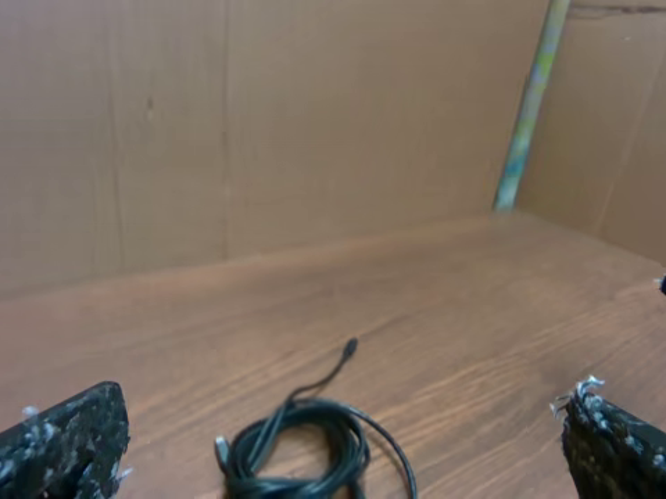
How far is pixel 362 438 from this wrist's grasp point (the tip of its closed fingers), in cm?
28.3

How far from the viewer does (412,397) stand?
0.45m

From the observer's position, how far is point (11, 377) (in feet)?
1.41

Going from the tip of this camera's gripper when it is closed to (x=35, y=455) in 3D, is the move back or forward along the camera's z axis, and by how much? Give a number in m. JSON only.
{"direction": "back", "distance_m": 0.025}

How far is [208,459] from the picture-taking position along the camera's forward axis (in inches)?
14.46

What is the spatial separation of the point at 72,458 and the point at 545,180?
3.651ft

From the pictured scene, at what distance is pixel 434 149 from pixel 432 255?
23.4 cm

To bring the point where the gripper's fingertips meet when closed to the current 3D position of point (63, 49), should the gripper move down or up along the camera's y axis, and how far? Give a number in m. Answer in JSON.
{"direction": "up", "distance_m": 0.249}

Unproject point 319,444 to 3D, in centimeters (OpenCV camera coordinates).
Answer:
(-1.1, 16.9, 39.2)

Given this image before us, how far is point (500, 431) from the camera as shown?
1.376 feet

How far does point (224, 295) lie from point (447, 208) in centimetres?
56.4

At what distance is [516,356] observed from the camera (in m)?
0.53

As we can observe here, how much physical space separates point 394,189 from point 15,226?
59.0 centimetres

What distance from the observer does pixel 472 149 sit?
946 millimetres

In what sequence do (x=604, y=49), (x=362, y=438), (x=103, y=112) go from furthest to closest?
(x=604, y=49) > (x=103, y=112) > (x=362, y=438)

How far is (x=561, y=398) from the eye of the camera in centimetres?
46.9

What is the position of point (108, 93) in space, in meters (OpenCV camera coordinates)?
(-0.259, -0.181, 0.530)

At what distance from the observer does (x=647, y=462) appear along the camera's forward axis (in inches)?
2.65

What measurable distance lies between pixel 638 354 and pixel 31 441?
0.66m

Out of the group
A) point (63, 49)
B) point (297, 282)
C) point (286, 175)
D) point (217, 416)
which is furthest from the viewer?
point (286, 175)

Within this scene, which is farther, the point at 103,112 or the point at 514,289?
the point at 514,289

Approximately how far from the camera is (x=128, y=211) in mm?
591

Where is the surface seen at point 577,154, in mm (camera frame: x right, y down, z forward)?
(538, -209, 964)

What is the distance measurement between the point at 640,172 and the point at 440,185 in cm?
39.3

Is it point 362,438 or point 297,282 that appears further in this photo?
point 297,282

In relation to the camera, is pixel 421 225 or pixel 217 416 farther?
pixel 421 225

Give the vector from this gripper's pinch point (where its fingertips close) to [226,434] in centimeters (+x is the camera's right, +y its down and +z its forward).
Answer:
(-9.4, 12.5, 29.5)
